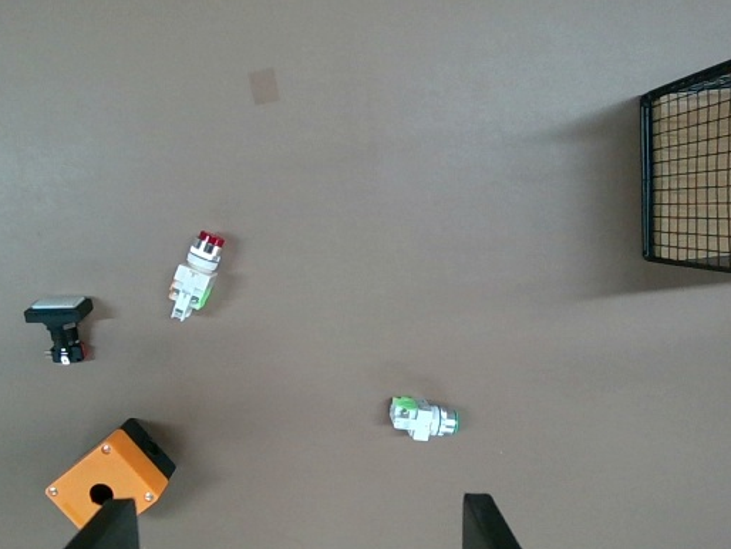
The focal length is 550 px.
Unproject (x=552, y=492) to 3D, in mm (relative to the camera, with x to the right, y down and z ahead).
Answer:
(194, 227, 571)

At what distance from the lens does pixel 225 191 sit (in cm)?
51.3

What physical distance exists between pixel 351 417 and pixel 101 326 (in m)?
0.261

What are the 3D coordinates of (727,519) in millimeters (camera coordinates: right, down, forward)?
(383, 260, 587)

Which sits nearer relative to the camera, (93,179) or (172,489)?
(93,179)

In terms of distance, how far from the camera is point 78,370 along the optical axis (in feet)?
1.712

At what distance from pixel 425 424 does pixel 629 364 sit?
0.217m

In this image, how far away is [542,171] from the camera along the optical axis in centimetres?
53.2

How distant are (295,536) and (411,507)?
0.411 feet

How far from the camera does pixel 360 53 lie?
50.8 cm

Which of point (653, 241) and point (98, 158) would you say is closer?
point (98, 158)

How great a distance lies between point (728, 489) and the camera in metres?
0.583

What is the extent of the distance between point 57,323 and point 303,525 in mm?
314

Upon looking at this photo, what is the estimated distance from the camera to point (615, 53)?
1.721 ft

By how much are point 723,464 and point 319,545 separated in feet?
1.410

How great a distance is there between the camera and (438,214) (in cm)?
53.0

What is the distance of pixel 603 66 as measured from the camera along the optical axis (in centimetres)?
52.5

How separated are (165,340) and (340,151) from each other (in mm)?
247

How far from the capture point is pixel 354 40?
50.6cm

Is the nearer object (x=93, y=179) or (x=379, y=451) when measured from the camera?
(x=93, y=179)

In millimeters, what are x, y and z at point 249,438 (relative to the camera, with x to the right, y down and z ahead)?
(-117, 165, 542)
